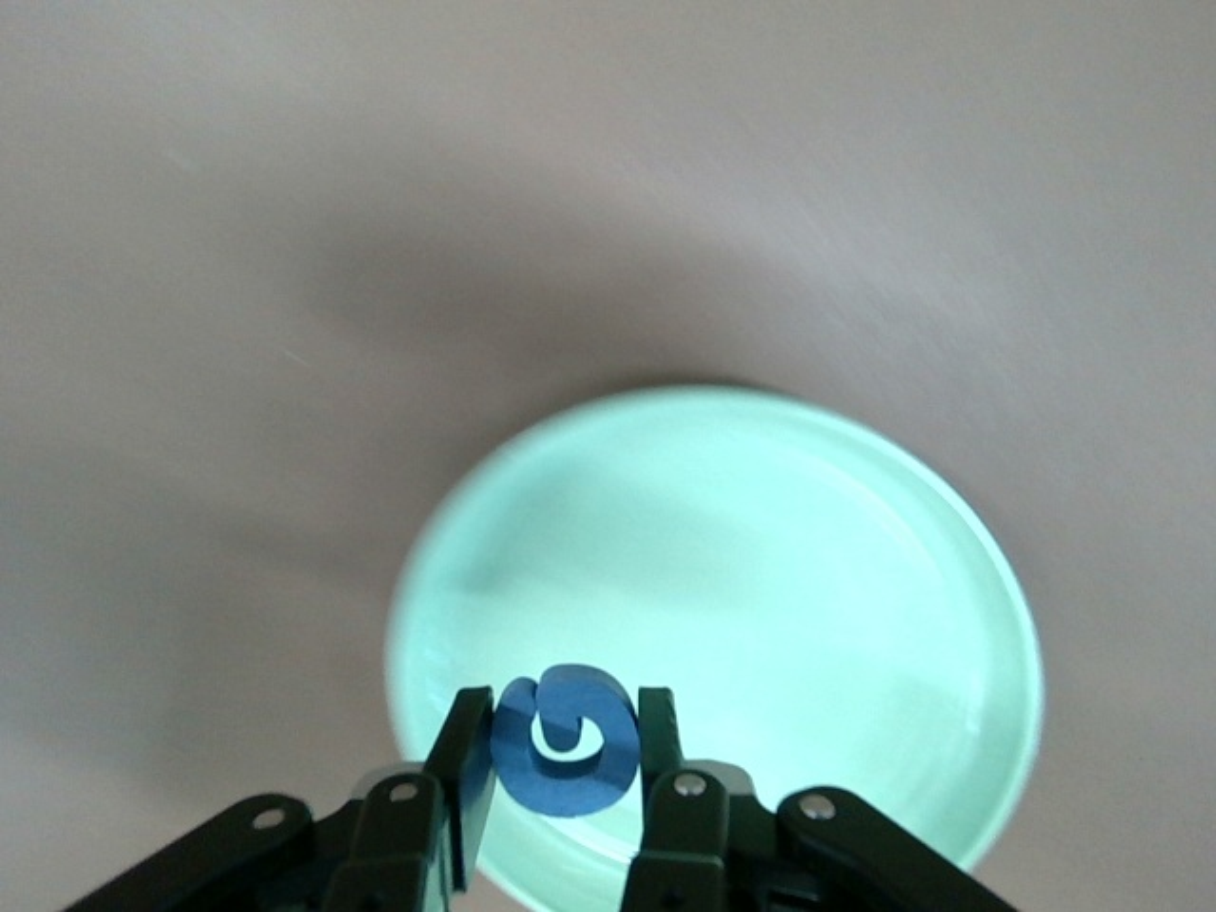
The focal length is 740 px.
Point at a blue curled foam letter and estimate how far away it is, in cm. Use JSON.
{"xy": [572, 694], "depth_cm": 14.4}
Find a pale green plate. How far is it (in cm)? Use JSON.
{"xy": [724, 546], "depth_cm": 22.8}
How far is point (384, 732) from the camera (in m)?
0.264
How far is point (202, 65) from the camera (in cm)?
21.6
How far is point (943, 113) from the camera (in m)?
0.196
